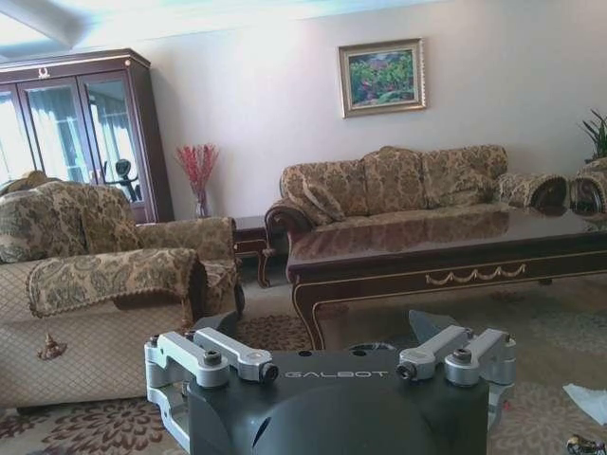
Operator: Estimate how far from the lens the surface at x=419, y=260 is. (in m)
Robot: 1.67m
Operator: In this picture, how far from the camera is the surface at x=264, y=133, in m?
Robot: 3.60m
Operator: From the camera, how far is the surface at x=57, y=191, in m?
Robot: 1.76m
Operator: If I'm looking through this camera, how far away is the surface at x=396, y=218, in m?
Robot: 3.01m
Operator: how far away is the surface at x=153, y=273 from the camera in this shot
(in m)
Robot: 1.34m
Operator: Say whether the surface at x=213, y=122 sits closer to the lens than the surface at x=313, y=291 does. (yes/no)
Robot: no
